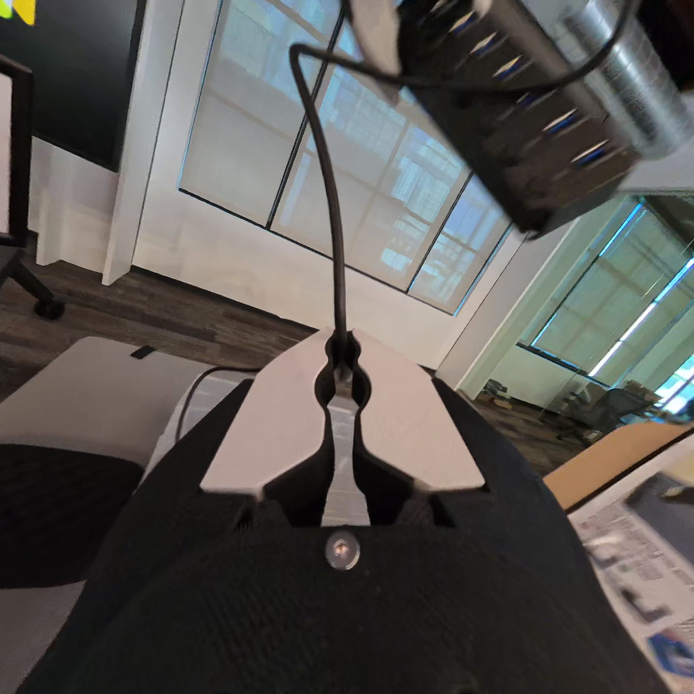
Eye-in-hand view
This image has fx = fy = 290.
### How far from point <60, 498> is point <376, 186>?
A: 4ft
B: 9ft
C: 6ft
B

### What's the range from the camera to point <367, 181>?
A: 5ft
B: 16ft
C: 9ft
C

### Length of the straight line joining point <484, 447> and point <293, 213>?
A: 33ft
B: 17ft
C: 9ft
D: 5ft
C

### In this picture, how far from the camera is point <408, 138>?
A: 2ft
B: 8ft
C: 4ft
B

